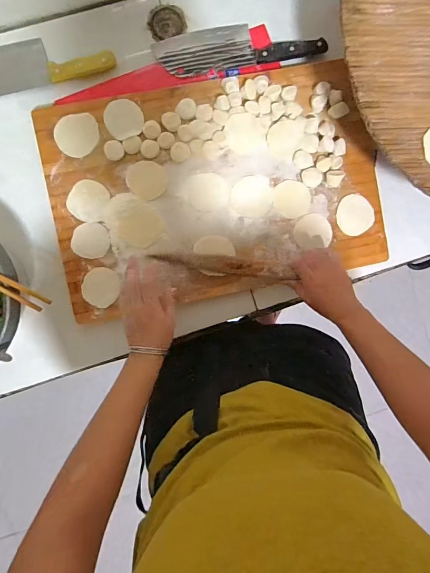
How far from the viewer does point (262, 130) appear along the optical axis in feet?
1.78

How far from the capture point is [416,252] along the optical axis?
2.157ft

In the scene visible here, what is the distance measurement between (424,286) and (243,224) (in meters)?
1.14

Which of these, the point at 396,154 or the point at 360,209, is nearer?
the point at 396,154

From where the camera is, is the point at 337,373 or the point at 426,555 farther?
the point at 337,373

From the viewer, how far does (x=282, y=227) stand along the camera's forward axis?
22.96 inches

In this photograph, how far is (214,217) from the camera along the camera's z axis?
0.57 meters

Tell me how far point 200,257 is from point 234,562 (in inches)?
15.07

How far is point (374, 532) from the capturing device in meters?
0.24

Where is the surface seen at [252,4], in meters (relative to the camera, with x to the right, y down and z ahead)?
(0.067, -0.499, 0.527)

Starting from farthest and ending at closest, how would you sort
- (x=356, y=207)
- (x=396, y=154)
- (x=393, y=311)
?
1. (x=393, y=311)
2. (x=356, y=207)
3. (x=396, y=154)

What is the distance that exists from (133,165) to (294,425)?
45.6 cm

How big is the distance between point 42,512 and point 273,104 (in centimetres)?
62.3

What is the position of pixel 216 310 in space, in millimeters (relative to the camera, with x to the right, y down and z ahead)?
(3, 40, 655)

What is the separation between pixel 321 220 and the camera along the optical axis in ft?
1.93

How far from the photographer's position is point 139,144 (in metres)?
0.54

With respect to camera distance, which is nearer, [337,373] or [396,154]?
[396,154]

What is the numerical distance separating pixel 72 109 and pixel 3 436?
4.864 feet

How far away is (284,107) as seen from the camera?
21.09 inches

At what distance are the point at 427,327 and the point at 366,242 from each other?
1020mm

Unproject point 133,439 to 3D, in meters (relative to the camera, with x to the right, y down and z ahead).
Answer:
(-0.103, 0.187, 0.450)

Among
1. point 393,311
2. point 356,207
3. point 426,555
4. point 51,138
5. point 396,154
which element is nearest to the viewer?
point 426,555

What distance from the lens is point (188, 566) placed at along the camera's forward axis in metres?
0.24
